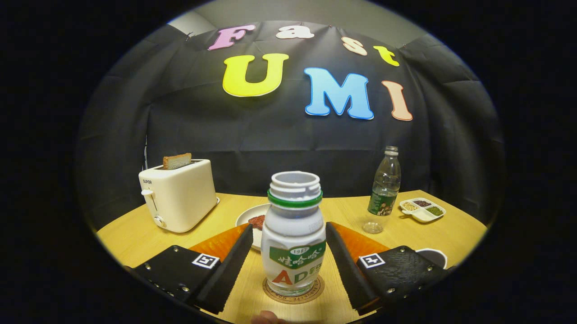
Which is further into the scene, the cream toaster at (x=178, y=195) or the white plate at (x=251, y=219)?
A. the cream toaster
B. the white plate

B. the white plate

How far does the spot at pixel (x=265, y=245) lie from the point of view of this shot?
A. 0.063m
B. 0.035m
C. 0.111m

C. 0.111m

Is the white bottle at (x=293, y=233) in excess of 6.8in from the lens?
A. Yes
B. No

B. No

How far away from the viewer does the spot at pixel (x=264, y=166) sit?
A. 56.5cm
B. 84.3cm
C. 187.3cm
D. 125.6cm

A. 56.5cm

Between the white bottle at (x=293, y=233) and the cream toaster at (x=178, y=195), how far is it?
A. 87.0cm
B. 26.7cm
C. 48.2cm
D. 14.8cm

B. 26.7cm

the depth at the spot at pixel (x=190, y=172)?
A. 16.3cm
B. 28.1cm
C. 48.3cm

B. 28.1cm

